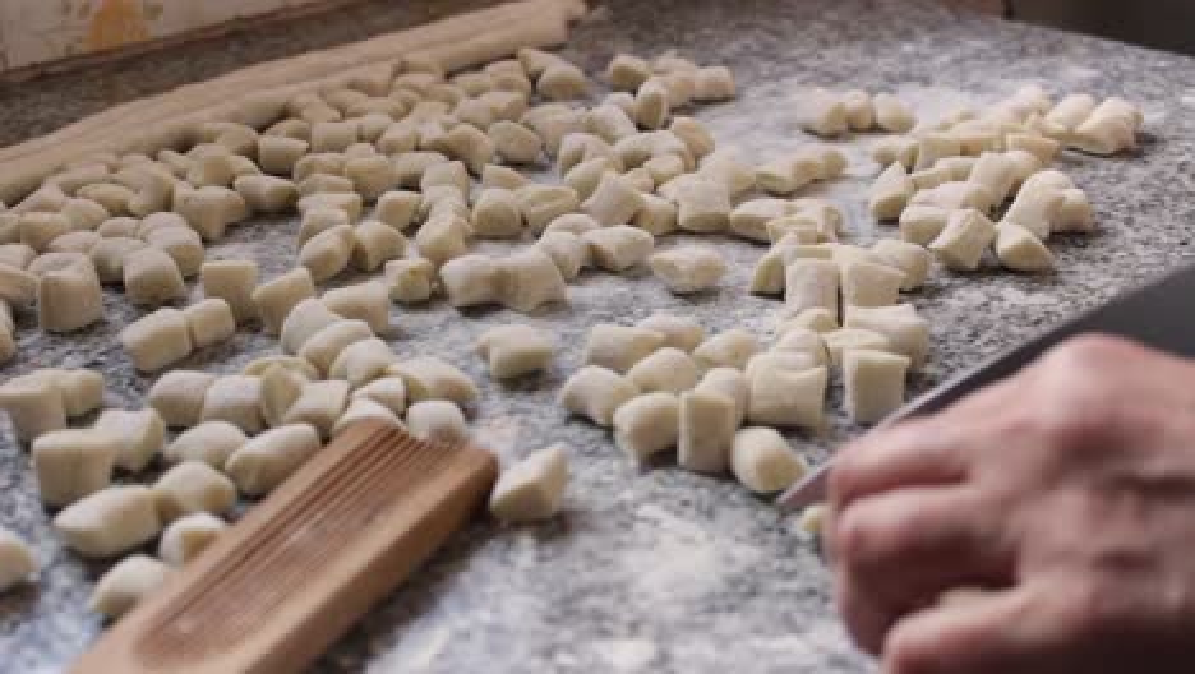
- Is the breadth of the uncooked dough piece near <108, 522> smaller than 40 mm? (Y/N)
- Y
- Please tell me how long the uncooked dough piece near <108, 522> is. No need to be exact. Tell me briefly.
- 26 mm or so.
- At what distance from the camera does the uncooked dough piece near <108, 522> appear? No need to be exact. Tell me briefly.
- About 594 mm.
